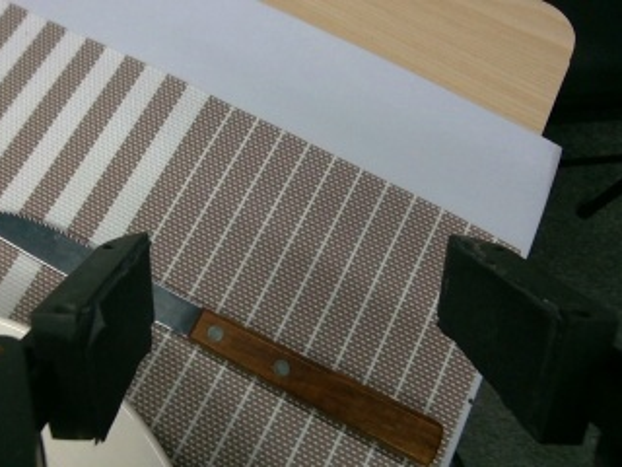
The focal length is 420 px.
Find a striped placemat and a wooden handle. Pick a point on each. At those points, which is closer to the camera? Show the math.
Striped placemat: pixel (10, 119), depth ≈ 19.1 cm
Wooden handle: pixel (401, 429), depth ≈ 14.8 cm
Depths: 14.8 < 19.1
Closer: wooden handle
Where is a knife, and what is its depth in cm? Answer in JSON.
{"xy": [368, 411], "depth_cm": 15.0}
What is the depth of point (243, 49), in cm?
20.1
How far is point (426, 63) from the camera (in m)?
0.228
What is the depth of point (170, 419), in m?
0.160
